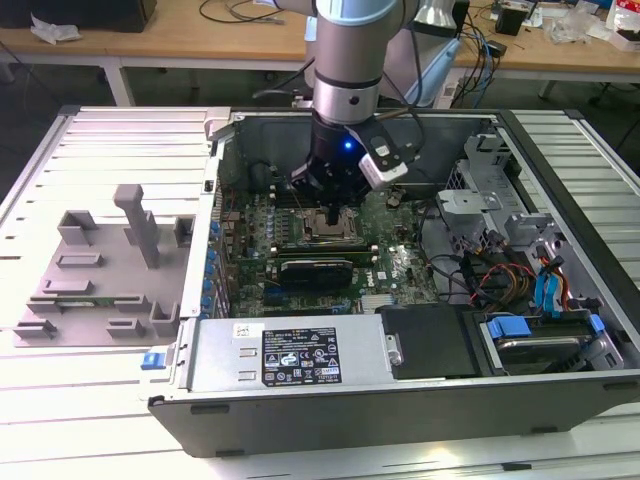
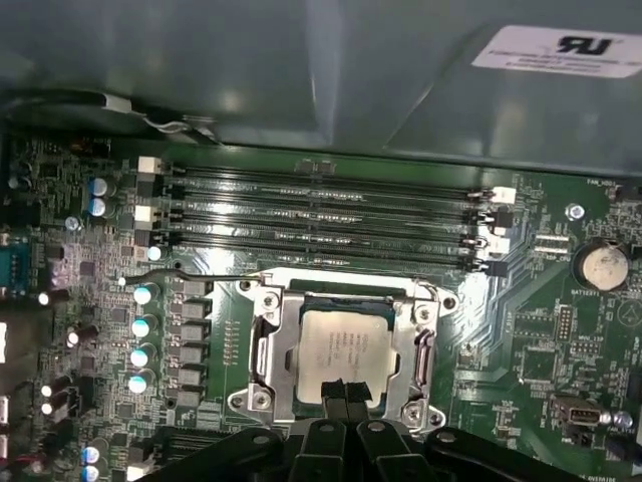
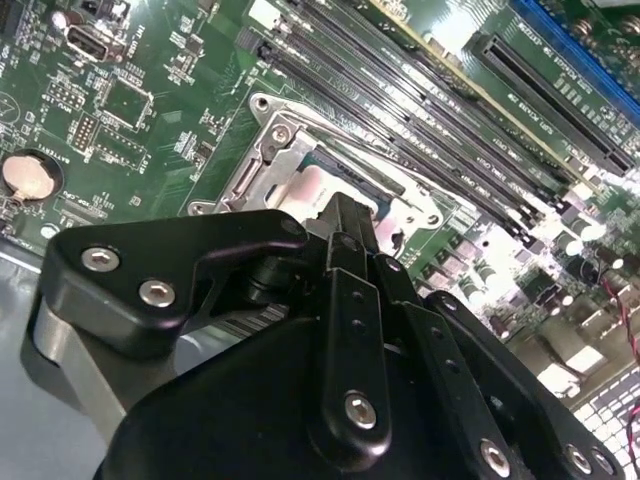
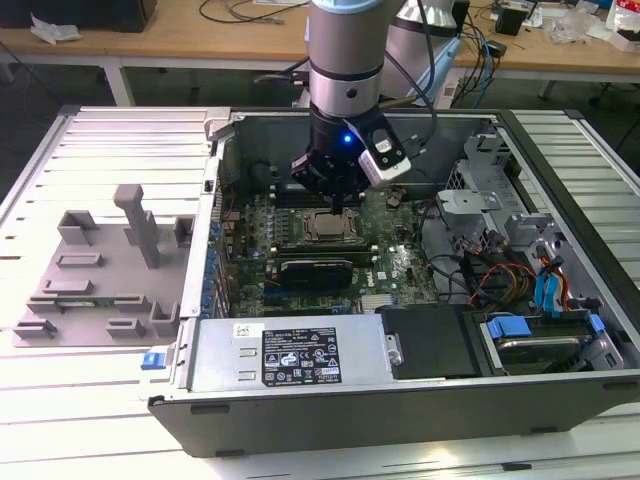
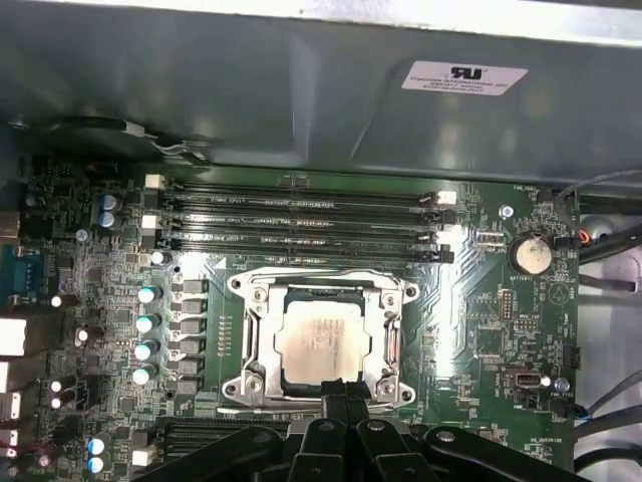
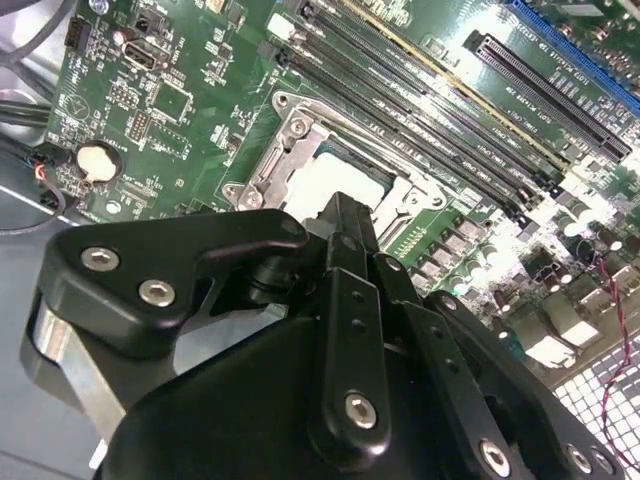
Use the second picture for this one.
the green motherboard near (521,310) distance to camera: 0.18 metres
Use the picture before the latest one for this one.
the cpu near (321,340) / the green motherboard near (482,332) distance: 0.09 metres
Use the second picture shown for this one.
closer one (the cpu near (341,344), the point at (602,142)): the point at (602,142)
